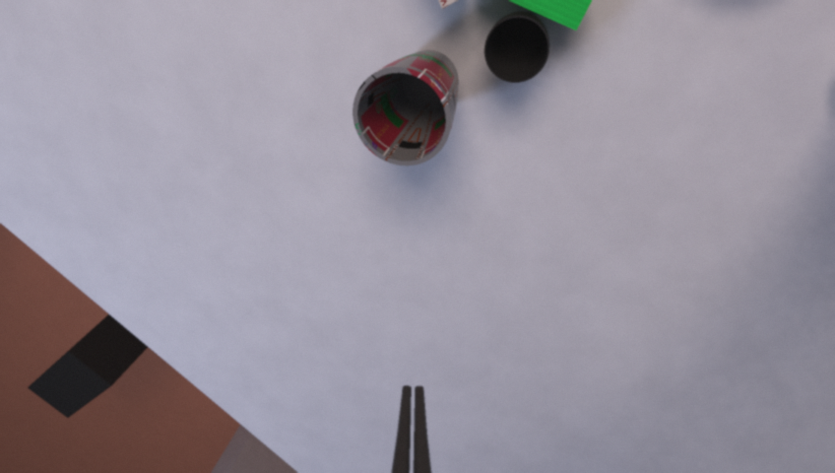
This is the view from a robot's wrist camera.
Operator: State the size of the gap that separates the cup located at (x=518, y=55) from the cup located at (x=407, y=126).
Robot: 30 mm.
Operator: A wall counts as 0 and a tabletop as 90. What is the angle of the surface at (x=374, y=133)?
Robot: 3°.
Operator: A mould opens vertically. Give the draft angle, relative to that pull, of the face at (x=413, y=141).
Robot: 5°.
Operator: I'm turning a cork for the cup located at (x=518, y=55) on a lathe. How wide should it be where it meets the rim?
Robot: 47 mm.
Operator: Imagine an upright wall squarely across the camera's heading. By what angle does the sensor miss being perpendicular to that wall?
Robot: 34°.
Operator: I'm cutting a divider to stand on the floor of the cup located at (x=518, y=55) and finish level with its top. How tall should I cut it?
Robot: 54 mm.
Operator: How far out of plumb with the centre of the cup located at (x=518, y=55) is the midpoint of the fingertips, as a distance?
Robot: 15 mm.
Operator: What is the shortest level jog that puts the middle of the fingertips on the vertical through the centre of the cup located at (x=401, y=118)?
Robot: 81 mm.
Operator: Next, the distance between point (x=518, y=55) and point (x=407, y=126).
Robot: 114 mm.
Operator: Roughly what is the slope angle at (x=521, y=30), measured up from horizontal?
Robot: 0°.
